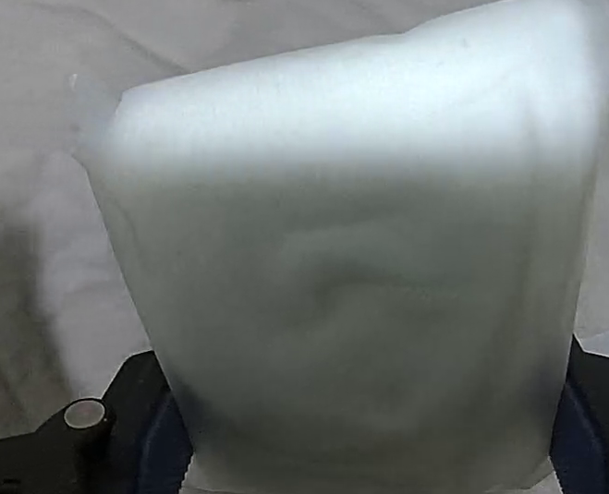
What distance separates pixel (594,379) from the camera? (in m)
0.085
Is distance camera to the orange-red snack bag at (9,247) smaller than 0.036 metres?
Not in view
Point to the white soft pack.
(363,248)
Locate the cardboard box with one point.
Not in this picture
